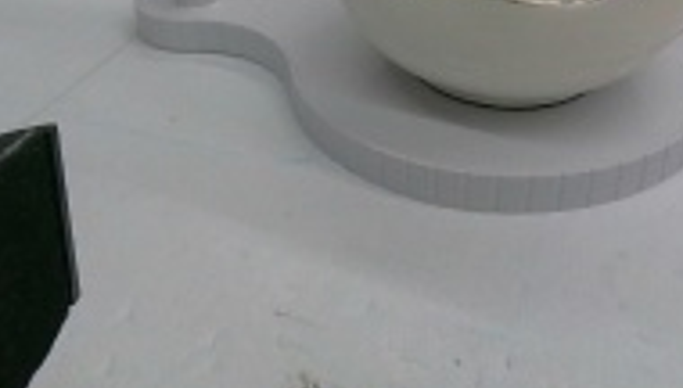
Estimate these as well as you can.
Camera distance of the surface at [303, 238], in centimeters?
25.3 cm
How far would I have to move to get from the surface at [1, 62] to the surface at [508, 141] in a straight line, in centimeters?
23.0 cm
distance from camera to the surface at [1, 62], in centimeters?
34.8 cm
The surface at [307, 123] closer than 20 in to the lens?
Yes
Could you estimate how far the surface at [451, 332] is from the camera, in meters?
0.222 m
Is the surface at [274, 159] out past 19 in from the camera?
No
